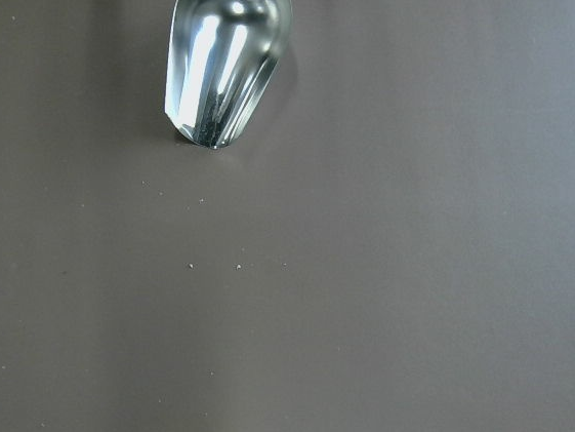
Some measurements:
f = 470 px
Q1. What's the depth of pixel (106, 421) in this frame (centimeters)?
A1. 37.2 centimeters

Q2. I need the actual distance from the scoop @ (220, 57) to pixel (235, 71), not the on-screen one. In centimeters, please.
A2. 1.6 centimeters

